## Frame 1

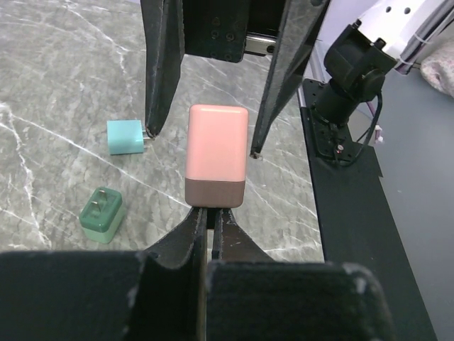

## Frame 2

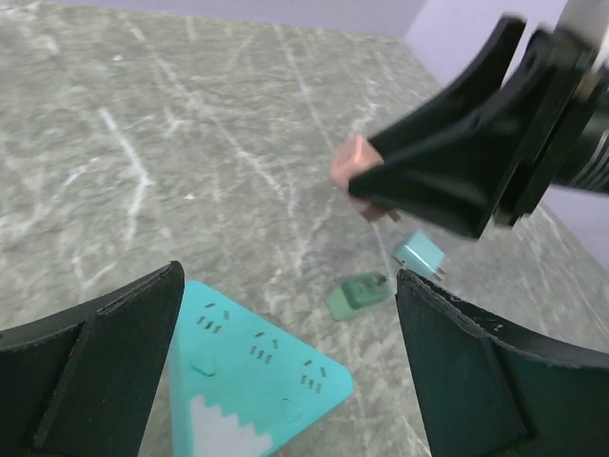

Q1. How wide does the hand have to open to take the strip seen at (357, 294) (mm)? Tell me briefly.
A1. The physical width of the strip seen at (357, 294) comes out to 30 mm.

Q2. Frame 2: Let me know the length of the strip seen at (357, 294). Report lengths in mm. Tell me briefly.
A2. The physical length of the strip seen at (357, 294) comes to roughly 60 mm.

